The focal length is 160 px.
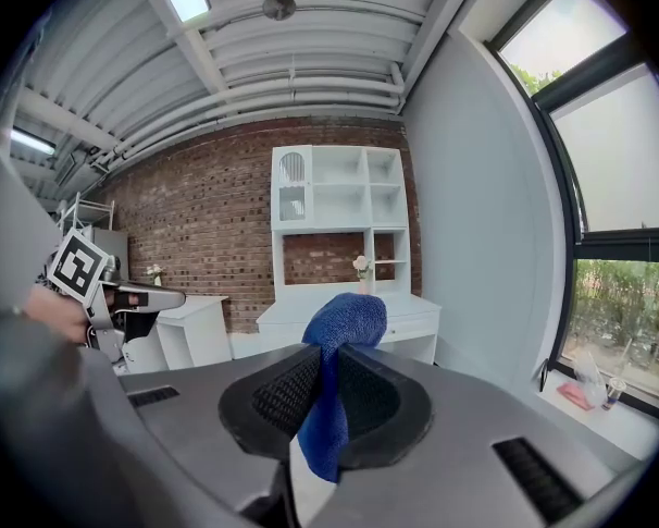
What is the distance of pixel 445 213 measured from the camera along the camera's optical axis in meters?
1.077

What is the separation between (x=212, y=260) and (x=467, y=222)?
209.5cm

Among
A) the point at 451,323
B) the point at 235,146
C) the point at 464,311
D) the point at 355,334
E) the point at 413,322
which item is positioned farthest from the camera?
the point at 235,146

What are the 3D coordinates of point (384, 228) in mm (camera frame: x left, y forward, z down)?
(-394, 1133, -258)

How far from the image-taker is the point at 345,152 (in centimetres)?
115.7

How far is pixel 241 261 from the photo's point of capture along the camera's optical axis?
140.3 centimetres

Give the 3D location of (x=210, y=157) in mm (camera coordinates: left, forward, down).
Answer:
(1272, 1349, -1138)

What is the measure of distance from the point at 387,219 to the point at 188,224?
1953 millimetres

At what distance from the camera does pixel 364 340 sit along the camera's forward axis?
0.107 m

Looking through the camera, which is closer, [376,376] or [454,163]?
[376,376]

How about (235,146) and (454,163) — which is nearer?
(454,163)

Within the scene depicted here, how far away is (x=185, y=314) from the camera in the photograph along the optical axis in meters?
0.857

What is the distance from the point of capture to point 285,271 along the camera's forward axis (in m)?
1.430

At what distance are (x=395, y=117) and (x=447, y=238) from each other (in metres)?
1.484

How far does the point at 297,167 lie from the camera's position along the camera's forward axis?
108.3cm

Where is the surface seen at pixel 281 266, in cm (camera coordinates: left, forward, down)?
(38.7, 128.8, 1.7)

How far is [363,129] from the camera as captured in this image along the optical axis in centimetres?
139.8

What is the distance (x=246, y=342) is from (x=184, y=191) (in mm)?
1721

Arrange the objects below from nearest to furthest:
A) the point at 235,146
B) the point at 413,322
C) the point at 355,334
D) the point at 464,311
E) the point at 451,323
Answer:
the point at 355,334 < the point at 413,322 < the point at 464,311 < the point at 451,323 < the point at 235,146

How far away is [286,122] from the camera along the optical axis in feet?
4.488

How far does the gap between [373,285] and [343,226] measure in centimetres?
47.0

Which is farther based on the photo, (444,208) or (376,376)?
(444,208)

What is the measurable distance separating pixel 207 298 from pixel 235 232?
665 mm
